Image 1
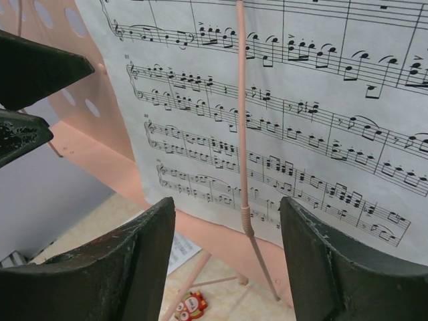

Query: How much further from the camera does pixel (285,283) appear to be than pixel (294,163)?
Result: 2.0 inches
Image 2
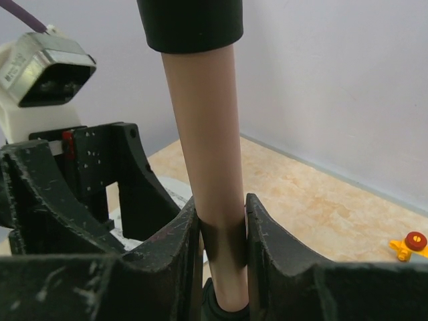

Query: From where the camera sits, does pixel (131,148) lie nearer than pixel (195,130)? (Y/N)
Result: N
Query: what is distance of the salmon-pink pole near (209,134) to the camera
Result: 3.5 inches
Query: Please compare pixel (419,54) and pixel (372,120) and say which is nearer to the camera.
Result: pixel (419,54)
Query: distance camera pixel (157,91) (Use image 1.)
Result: 7.2 inches
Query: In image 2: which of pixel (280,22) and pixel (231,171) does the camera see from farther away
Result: pixel (280,22)
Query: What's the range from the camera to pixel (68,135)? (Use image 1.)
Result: 14.2 inches
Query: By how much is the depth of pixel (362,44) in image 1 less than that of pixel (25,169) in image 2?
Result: 2.3 inches
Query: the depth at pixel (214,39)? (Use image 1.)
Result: 5.3 inches
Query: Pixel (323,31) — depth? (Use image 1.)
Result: 4.0 inches
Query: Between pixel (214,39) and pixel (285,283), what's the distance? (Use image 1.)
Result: 6.6 inches
